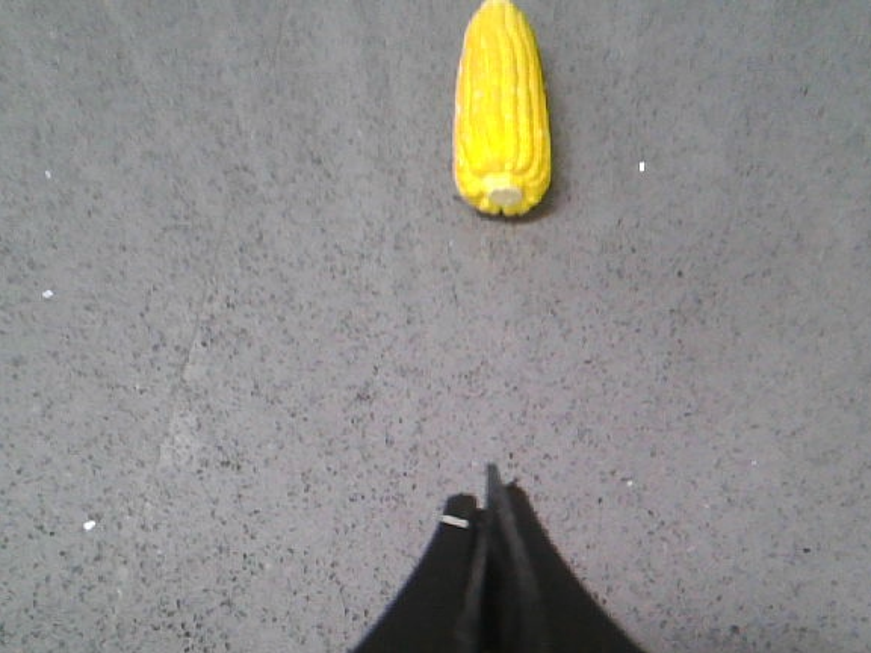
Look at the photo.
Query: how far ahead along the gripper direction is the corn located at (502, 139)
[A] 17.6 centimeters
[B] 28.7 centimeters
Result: [B]
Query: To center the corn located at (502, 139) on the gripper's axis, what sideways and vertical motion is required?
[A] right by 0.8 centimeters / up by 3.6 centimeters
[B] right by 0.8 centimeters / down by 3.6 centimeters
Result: [A]
